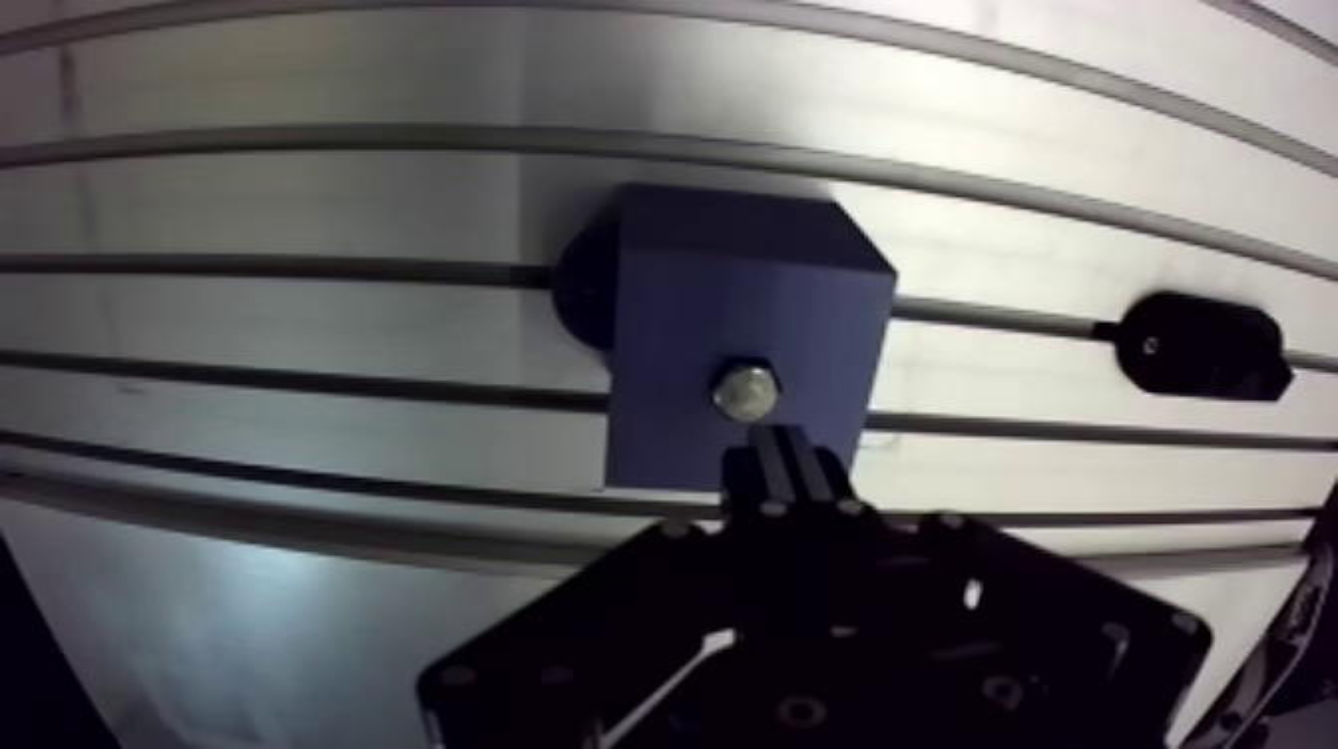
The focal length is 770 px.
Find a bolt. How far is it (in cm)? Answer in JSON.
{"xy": [743, 393], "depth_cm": 20.6}
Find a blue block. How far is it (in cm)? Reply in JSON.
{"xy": [687, 299], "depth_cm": 19.7}
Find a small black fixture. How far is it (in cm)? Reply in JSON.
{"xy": [1201, 343], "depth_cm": 26.0}
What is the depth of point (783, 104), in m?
0.237
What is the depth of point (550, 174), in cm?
25.0
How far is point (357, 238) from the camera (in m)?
0.260
